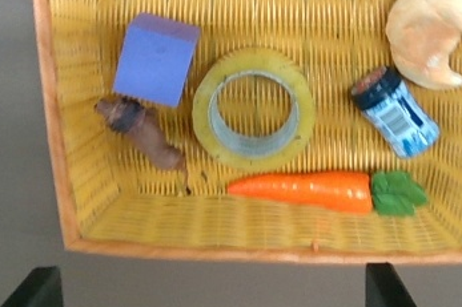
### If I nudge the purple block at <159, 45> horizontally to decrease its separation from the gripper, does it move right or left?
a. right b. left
a

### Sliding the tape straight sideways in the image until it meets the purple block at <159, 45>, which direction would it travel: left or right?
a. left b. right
a

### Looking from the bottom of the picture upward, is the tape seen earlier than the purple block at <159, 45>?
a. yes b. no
a

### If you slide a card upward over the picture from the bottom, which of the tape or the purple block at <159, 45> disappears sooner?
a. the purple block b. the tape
b

